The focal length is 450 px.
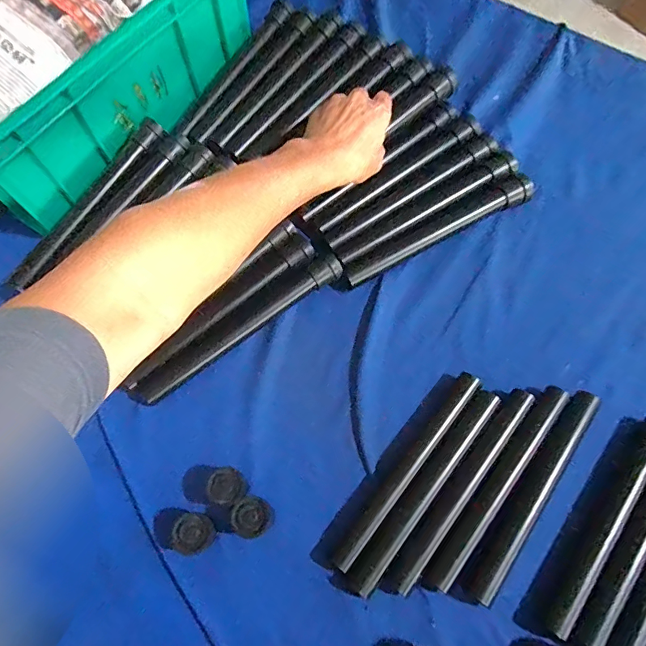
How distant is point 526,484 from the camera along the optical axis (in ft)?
1.310

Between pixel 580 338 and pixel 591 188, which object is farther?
pixel 591 188

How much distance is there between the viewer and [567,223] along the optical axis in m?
0.529

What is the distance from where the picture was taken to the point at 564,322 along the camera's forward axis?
0.485 m

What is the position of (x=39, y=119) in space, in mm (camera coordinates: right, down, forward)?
(-279, -200, 452)

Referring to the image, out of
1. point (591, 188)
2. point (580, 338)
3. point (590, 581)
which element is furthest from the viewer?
point (591, 188)

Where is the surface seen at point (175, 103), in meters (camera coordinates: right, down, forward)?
(-0.187, -0.277, 0.584)

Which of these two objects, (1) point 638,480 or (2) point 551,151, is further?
(2) point 551,151

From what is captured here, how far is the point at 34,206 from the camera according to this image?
501 millimetres

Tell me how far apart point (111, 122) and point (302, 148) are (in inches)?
10.44

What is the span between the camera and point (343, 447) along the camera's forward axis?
0.442 metres

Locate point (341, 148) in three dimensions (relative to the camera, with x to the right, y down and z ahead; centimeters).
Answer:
(1.8, -16.4, 43.1)

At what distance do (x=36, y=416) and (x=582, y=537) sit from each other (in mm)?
434

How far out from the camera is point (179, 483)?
1.408 feet

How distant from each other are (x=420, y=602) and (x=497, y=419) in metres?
0.181

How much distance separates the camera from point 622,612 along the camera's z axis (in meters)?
0.353

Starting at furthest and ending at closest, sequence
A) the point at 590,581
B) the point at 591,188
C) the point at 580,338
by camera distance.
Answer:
the point at 591,188
the point at 580,338
the point at 590,581

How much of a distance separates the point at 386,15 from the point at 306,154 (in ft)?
1.339

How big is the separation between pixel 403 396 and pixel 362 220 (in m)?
0.211

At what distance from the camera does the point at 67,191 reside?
1.731 ft

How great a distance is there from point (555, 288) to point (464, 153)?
197 millimetres

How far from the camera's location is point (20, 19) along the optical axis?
18.96 inches

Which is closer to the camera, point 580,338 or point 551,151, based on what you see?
point 580,338
